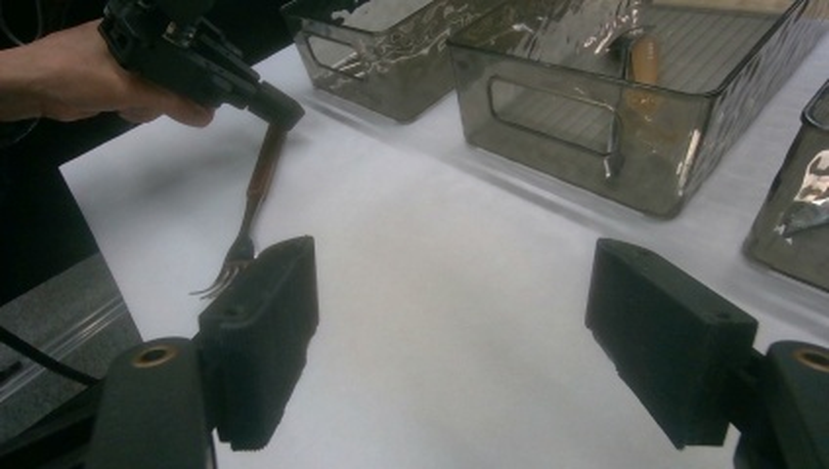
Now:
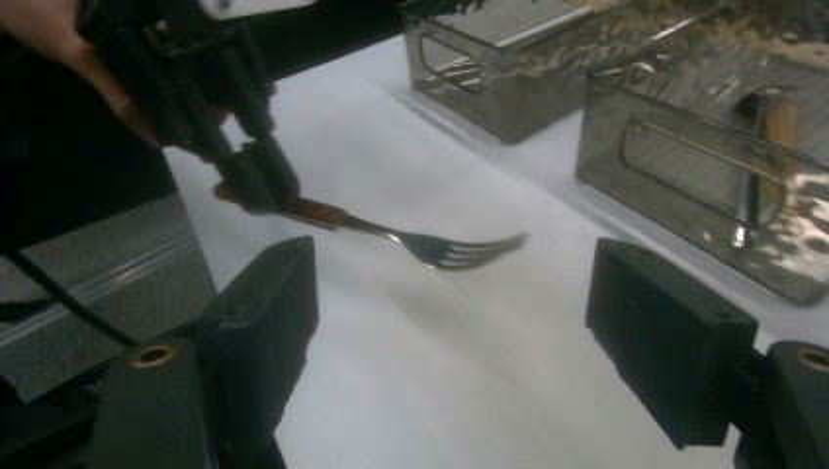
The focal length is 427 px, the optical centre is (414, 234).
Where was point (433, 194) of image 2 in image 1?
[335, 183]
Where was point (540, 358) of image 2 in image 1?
[436, 314]
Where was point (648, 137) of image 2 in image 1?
[508, 90]
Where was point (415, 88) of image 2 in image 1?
[317, 88]
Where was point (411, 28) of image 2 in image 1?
[298, 30]
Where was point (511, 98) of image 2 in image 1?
[394, 78]
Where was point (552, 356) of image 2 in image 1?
[447, 310]
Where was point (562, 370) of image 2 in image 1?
[456, 320]
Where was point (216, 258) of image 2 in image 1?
[128, 283]
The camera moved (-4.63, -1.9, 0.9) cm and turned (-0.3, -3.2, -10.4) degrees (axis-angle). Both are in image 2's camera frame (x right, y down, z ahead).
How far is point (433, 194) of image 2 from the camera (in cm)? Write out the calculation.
Match in image 1: (335, 183)
Lens distortion: small
With the camera's turn undone = (335, 183) rotated by (0.3, 3.2, 10.4) degrees = (370, 170)
Disparity in x = 370 − 433 = -63 px
Pixels from centre = 370 − 414 = -44 px
Depth = (focal length × move right − pixels from centre × move ahead) / disparity = (427 × (-4.63) − (-44) × 0.9) / (-63) = (-1977.01 − (-39.6)) / (-63) = -1937.41 / (-63) = 30.8 cm
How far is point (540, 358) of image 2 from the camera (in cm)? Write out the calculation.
Match in image 1: (436, 314)
Lens distortion: small
With the camera's turn undone = (436, 314) rotated by (0.3, 3.2, 10.4) degrees = (445, 317)
Disparity in x = 445 − 540 = -95 px
Pixels from centre = 445 − 414 = 31 px
Depth = (focal length × move right − pixels from centre × move ahead) / disparity = (427 × (-4.63) − 31 × 0.9) / (-95) = (-1977.01 − 27.9) / (-95) = -2004.91 / (-95) = 21.1 cm
